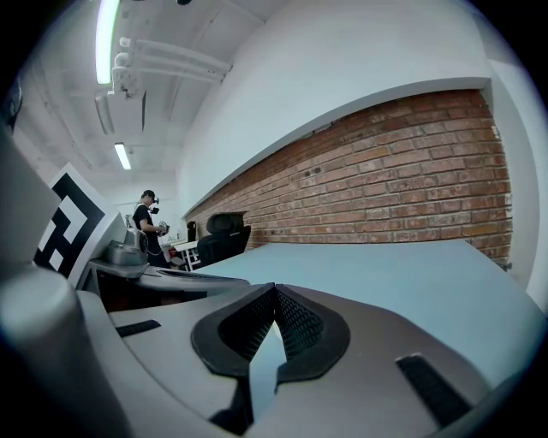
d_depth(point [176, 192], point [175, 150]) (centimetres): 88
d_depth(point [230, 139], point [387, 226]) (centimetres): 54
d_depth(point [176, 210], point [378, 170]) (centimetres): 296
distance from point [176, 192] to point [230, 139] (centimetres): 361
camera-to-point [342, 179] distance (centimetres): 60
